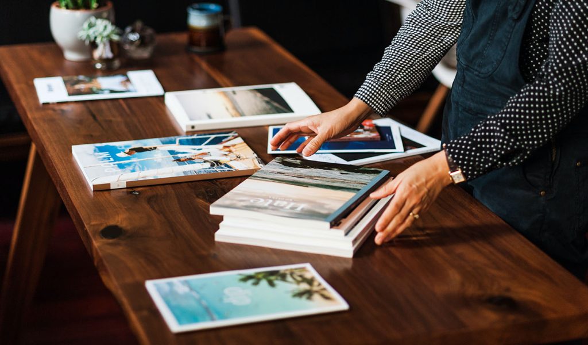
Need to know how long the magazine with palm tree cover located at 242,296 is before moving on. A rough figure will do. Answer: 26 cm.
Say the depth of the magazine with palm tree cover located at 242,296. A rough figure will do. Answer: 165 cm.
